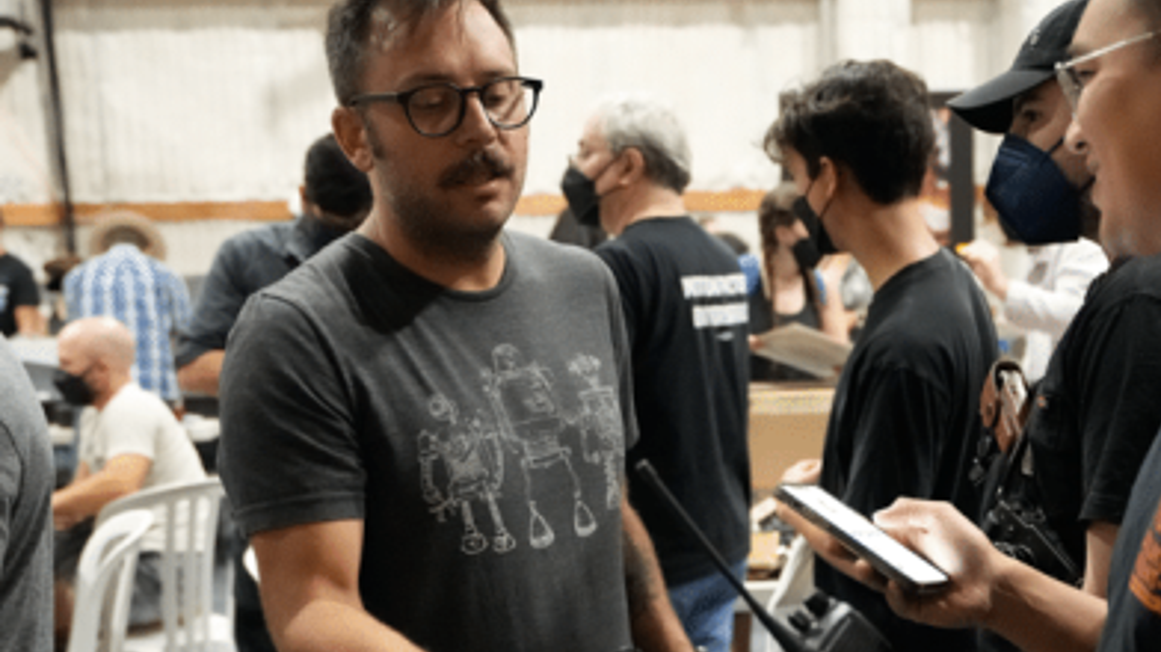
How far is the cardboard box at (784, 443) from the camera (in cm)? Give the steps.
Edges: (768, 382), (768, 494)
Actual size: about 32.6 cm
Size in pixels = 494 - 382 = 112 px
Focal length: about 1430 px
Distance = focal length * actual size / size in pixels = 1430 * 32.6 / 112 = 416.2 cm
